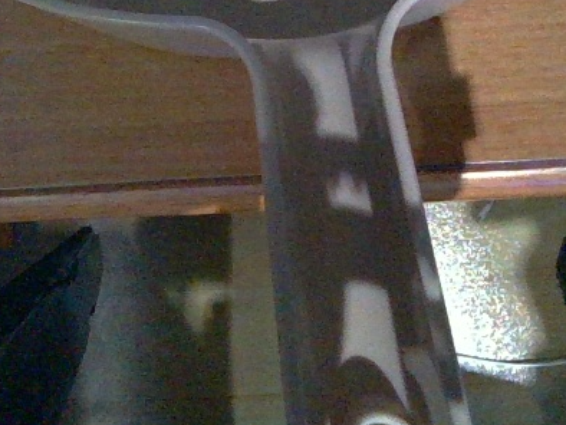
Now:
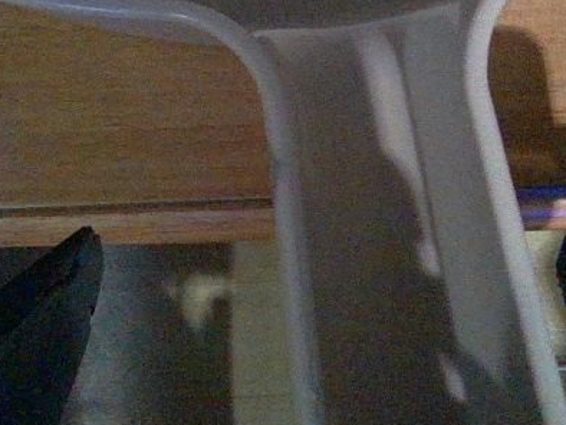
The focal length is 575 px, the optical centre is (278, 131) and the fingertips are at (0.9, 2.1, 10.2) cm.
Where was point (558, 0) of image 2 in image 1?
[478, 23]
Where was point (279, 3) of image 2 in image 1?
[268, 19]
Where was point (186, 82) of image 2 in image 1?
[196, 83]
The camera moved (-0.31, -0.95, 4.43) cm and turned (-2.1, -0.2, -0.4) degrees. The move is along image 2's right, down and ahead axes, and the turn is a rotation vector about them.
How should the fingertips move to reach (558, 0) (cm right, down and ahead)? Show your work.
Match in image 1: (478, 23)
Lens distortion: small
Without the rotation = (478, 23) rotated by (2.1, 0.2, 0.4) degrees = (483, 2)
Parallax in x = 483 - 558 = -75 px
Pixels from centre = 483 - 278 = 205 px
Depth = (focal length × move right - pixels from centre × move ahead) / parallax = (575 × (-0.31) - 205 × 4.43) / (-75) = (-178.25 - 908.15) / (-75) = -1086.4 / (-75) = 14.5 cm
Right of the camera = (x - centre x) × depth / focal length = (558 - 278) × 14.5 / 575 = 7.1 cm
Down from the camera = (y - centre y) × depth / focal length = (0 - 131) × 14.5 / 575 = -3.3 cm
From the fingertips = (right, down, depth) - fingertips = (7.1, -3.3, 14.5) - (0.9, 2.1, 10.2) = (6.2, -5.4, 4.3) cm
Would closing now pinch that exact spot? no
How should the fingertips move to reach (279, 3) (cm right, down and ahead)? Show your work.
Match in image 1: (268, 19)
Lens distortion: small
Without the rotation = (268, 19) rotated by (2.1, 0.2, 0.4) degrees = (271, -3)
Parallax in x = 271 - 279 = -8 px, too small to triangulate
Depth by eye ≈ 14.4 cm
Right of the camera = (x - centre x) × depth / focal length = (279 - 278) × 14.4 / 575 = 0.0 cm
Down from the camera = (y - centre y) × depth / focal length = (3 - 131) × 14.4 / 575 = -3.2 cm
From the fingertips = (right, down, depth) - fingertips = (0.0, -3.2, 14.4) - (0.9, 2.1, 10.2) = (-0.9, -5.3, 4.2) cm
Would closing now pinch that exact spot? no
